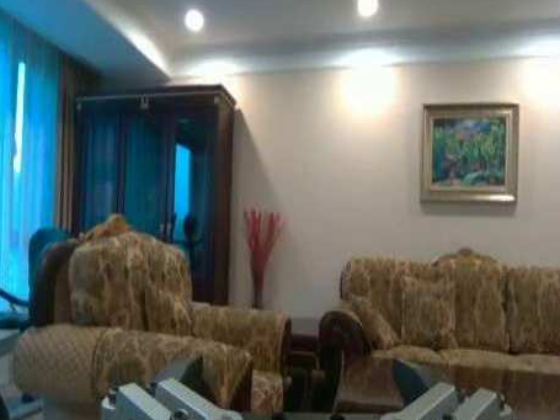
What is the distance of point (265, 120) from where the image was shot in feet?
13.19

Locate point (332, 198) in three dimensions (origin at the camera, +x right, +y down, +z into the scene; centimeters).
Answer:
(50.1, -8.3, 380.0)

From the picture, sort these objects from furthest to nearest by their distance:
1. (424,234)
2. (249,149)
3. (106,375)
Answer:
(249,149) > (424,234) > (106,375)

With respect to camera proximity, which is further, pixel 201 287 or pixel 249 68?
pixel 249 68

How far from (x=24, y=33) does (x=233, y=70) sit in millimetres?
1929

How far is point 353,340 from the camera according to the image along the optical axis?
108.75 inches

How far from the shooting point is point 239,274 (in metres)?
3.94

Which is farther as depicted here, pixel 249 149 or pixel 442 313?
pixel 249 149

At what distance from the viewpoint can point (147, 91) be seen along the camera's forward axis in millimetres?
3822

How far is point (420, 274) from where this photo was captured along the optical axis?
3273 millimetres

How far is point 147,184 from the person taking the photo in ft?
12.59

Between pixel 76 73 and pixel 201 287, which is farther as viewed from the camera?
pixel 76 73

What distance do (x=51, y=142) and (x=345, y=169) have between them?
113.71 inches

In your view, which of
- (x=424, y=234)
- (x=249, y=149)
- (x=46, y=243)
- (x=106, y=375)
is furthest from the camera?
(x=249, y=149)

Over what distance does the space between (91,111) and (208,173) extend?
132.6 centimetres

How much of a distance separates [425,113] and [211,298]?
2.31 meters

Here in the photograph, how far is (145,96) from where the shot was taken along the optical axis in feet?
12.47

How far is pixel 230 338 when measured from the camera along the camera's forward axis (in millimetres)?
2350

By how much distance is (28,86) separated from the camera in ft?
12.22

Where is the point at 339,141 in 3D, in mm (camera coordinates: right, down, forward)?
(562, -497, 3835)

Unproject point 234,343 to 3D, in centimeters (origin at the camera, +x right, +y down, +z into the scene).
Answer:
(-27.0, 58.7, 233.7)

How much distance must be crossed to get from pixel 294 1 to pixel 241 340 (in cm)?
222.1

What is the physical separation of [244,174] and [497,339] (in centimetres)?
248.9
